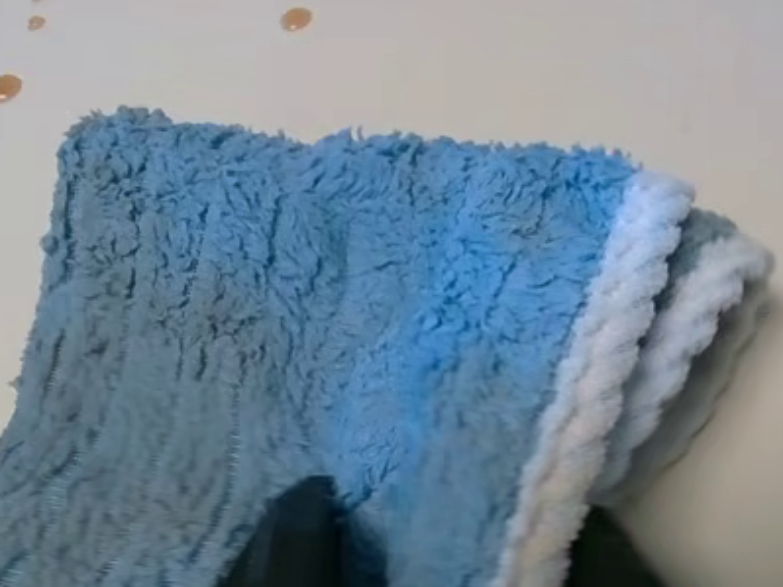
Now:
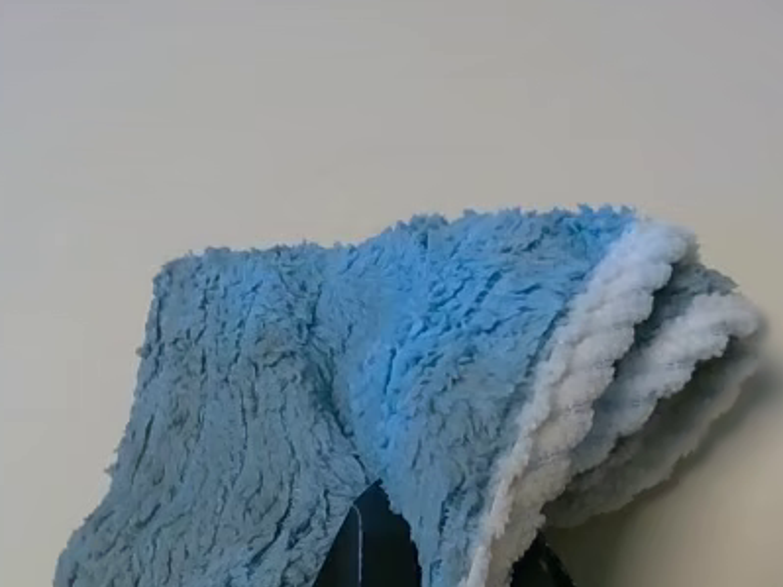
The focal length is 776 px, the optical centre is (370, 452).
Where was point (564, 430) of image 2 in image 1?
moved
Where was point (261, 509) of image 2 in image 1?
moved
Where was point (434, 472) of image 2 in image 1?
moved
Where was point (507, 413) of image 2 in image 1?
moved
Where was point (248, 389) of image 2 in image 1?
moved
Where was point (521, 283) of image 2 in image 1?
moved
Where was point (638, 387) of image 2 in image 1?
moved
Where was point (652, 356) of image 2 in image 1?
moved
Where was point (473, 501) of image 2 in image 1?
moved
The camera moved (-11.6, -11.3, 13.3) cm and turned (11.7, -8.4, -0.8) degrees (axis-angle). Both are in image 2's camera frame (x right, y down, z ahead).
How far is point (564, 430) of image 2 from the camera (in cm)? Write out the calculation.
In image 1: it moved, so can't triangulate
Depth by eye ≈ 9.3 cm
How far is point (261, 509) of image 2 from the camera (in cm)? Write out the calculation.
In image 1: it moved, so can't triangulate
Depth by eye ≈ 12.0 cm
